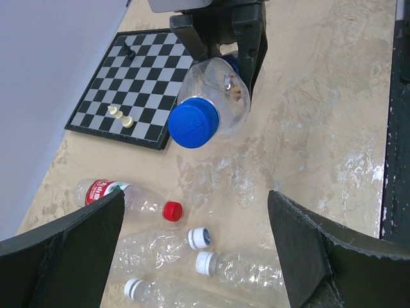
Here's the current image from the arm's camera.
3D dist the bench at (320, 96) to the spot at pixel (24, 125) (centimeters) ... 65.6
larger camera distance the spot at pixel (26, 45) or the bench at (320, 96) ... spot at pixel (26, 45)
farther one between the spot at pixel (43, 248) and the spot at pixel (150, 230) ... spot at pixel (150, 230)
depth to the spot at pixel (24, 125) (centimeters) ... 59.1
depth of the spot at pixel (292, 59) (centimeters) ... 47.2
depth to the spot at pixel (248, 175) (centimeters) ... 41.5
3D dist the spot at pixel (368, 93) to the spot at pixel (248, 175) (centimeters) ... 23.2
